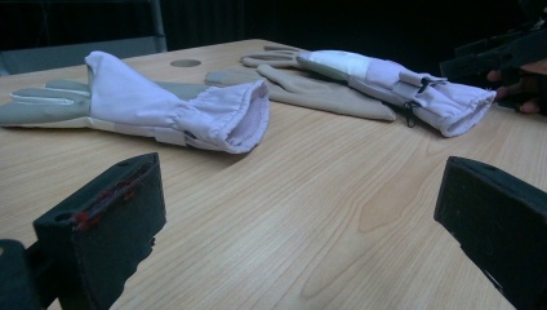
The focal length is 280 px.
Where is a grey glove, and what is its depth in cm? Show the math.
Pixel: (298, 91)
Opposite edges: (219, 69), (393, 112)
Apparent span = √((393 - 219)² + (112 - 69)²) = 179 px
Physical span ≈ 23.2 cm
Distance = focal length · physical span / apparent span = 280 · 23.2 / 179 = 36.3 cm
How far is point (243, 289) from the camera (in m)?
0.138
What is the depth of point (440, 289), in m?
0.143
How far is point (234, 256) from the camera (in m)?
0.155
